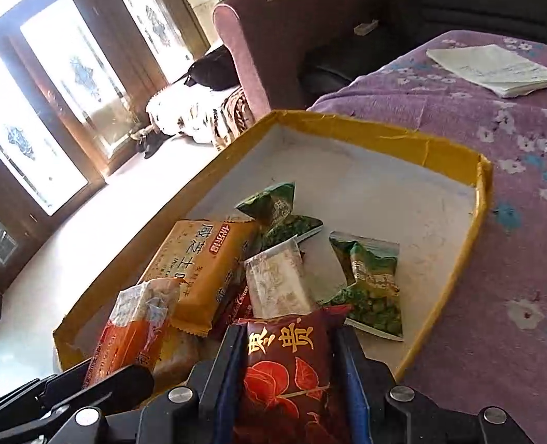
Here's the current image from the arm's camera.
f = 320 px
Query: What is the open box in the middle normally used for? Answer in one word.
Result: Storage
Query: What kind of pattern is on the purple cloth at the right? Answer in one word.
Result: Floral
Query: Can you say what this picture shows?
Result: A black gripper holds a dark red packet over an open box with a yellowish rim that contains several small wrapped packets, next to a purple patterned cloth.
Query: the dark red snack packet at (288, 394) or the spot at pixel (262, 77) nearer to camera
Result: the dark red snack packet at (288, 394)
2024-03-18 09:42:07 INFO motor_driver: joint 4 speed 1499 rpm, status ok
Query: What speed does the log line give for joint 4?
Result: The log line gives a speed of 1499 rpm for joint 4.
